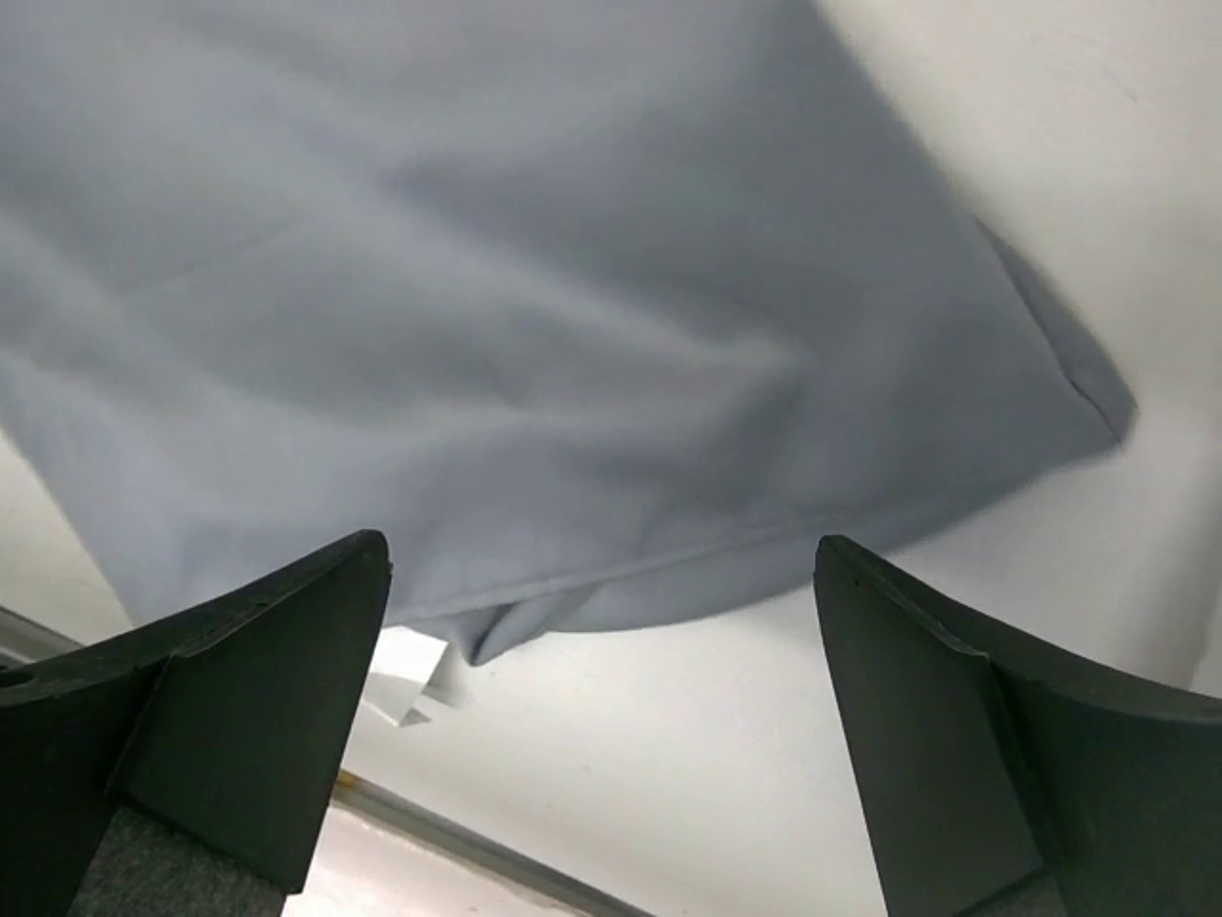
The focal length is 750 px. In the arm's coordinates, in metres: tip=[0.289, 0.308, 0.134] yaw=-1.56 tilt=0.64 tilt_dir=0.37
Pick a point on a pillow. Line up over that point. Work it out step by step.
Pillow: pixel (596, 300)
Going straight down, the gripper lands at: (685, 435)
Offset right in the picture ≈ -0.029 m
Offset up in the picture ≈ 0.041 m
Picture right, in the arm's axes = (cos(yaw), sin(yaw)) = (cos(-1.56), sin(-1.56)) = (0.011, -1.000)
Picture up, in the arm's axes = (-sin(yaw), cos(yaw)) = (1.000, 0.011)
Move = offset right × picture right + offset up × picture up = -0.029 × (0.011, -1.000) + 0.041 × (1.000, 0.011) = (0.041, 0.029) m
New position = tip + move = (0.289, 0.308) + (0.041, 0.029) = (0.330, 0.337) m
Distance to move = √(0.041² + 0.029²) = 0.050 m
Lined up already (within 0.02 m)? 0.050 ≥ 0.02, so no
